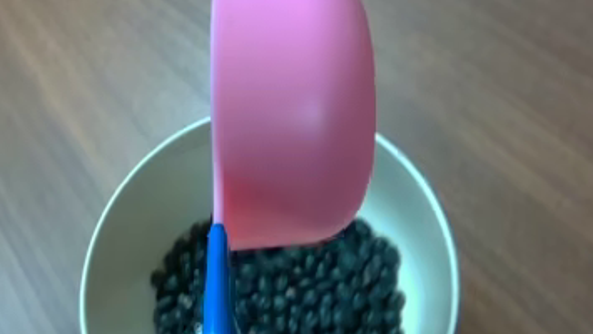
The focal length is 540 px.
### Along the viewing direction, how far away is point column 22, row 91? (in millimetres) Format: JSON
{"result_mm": 453}

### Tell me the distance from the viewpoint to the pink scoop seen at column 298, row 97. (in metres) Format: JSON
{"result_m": 0.105}

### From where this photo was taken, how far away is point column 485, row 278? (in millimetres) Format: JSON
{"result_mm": 317}

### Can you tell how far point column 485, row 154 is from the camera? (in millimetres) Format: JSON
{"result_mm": 347}

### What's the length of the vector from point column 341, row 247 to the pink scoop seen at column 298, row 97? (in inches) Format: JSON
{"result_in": 7.4}

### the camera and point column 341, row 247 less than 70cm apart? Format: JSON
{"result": true}

